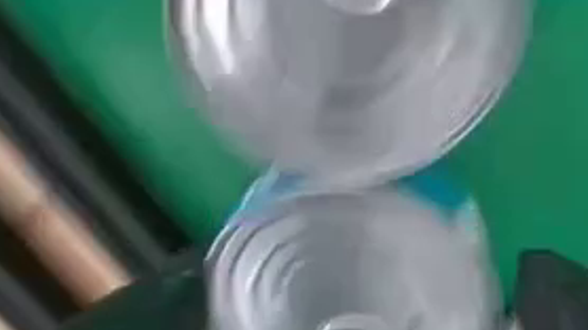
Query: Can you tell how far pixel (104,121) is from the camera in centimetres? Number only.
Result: 21.7
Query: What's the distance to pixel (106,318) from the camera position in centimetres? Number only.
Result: 7.9
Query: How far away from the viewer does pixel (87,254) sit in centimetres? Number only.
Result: 22.3
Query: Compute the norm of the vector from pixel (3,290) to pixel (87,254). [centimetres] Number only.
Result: 3.0
